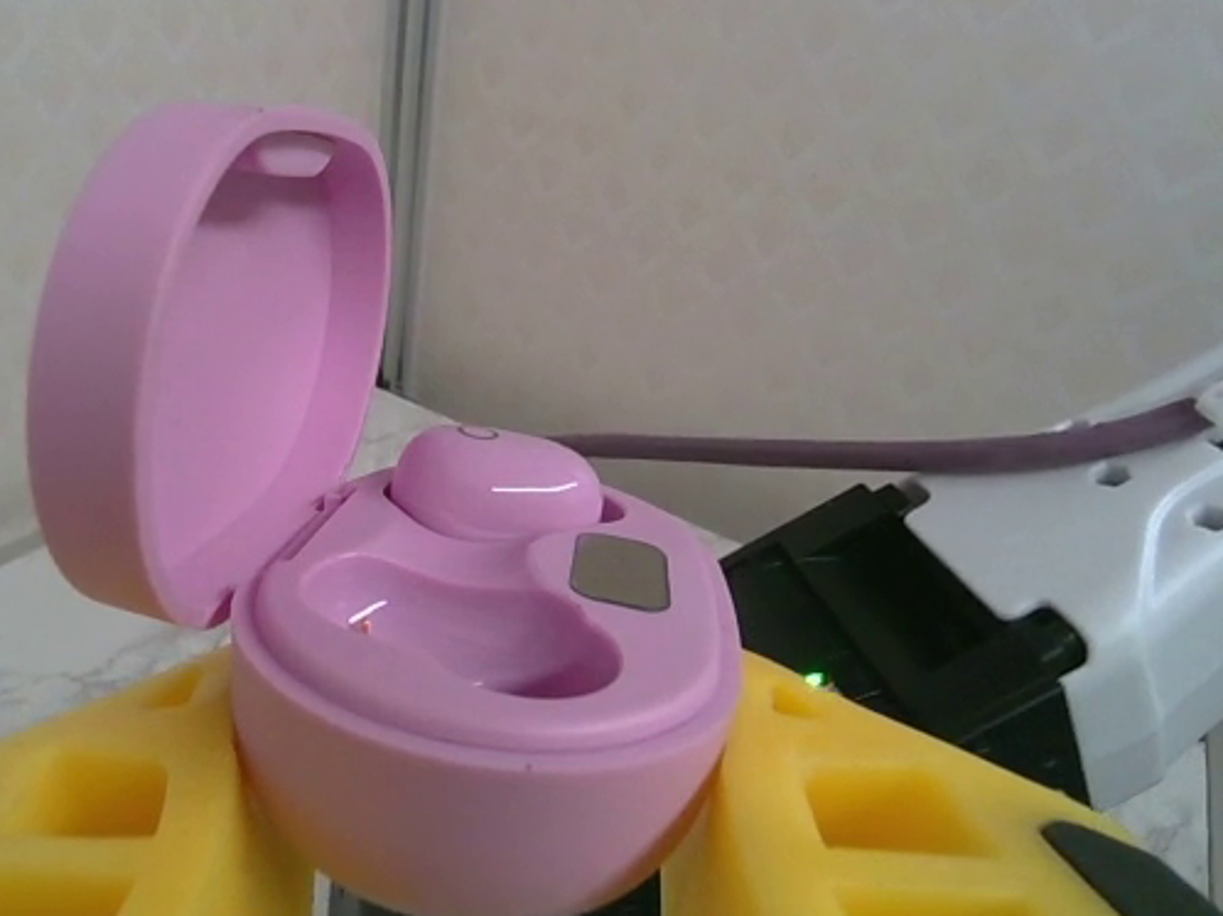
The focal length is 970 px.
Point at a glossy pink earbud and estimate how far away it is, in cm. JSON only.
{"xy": [472, 485], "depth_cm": 9.5}
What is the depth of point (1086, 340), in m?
0.65
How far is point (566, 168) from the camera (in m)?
0.82
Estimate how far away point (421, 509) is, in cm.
9.5
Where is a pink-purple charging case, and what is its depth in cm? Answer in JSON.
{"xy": [485, 742], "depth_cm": 6.6}
